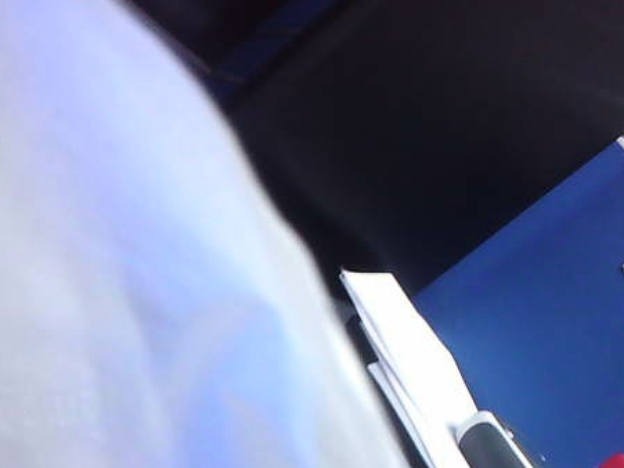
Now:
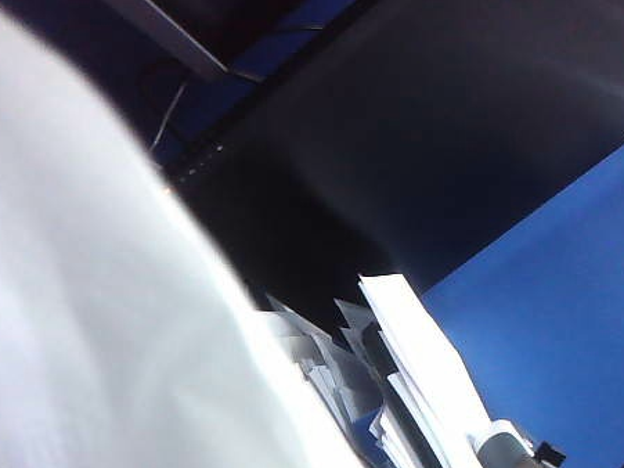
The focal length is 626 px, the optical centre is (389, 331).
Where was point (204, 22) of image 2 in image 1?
[187, 26]
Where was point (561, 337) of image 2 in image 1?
[550, 335]
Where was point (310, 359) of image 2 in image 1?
hidden
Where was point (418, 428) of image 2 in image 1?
[396, 414]
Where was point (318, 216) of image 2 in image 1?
[304, 213]
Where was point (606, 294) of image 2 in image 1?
[595, 293]
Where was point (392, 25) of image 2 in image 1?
[365, 26]
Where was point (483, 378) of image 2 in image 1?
[474, 376]
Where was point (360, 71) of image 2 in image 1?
[336, 70]
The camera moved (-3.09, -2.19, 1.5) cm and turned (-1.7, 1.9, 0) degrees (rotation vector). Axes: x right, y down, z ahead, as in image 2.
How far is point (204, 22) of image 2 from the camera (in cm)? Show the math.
Match in image 1: (187, 26)
Lens distortion: small
Without the rotation = (187, 26) rotated by (1.7, -1.9, 0) degrees = (161, -1)
Parallax in x = 161 − 204 = -43 px
Pixels from centre = 161 − 389 = -228 px
Depth = (focal length × move right − pixels from centre × move ahead) / parallax = (626 × (-3.09) − (-228) × 1.5) / (-43) = (-1934.34 − (-342)) / (-43) = -1592.34 / (-43) = 37.0 cm
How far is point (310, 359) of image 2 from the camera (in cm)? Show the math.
Match in image 1: hidden, so can't triangulate
Estimated depth ≈ 52.1 cm
